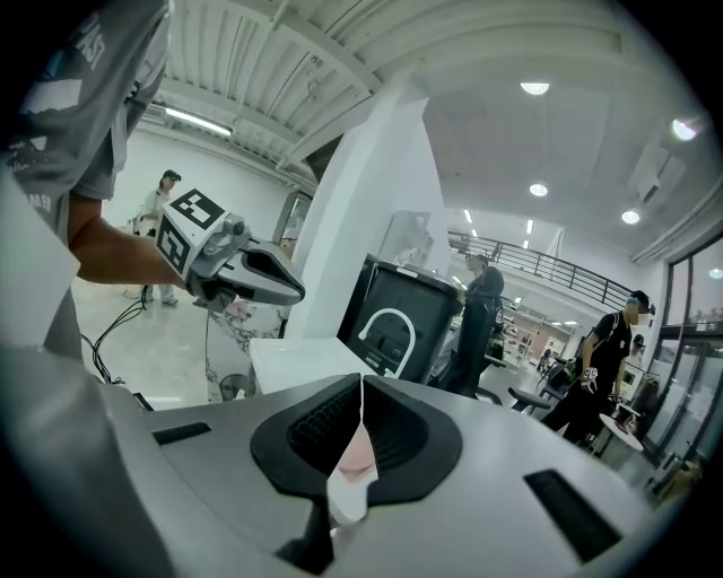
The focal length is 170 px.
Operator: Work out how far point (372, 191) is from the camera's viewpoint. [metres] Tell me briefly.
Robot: From the lens, point (372, 191) is about 0.819 m away.
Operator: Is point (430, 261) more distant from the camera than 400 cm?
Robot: no
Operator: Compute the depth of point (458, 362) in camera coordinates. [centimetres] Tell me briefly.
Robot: Along the camera's viewing axis, point (458, 362) is 82.6 cm out.
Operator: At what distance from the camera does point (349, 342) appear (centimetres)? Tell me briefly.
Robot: Seen from the camera, point (349, 342) lies at a depth of 117.6 cm.
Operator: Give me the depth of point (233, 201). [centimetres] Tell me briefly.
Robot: Point (233, 201) has a depth from the camera of 281.6 cm.
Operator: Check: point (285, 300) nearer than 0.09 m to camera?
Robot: no
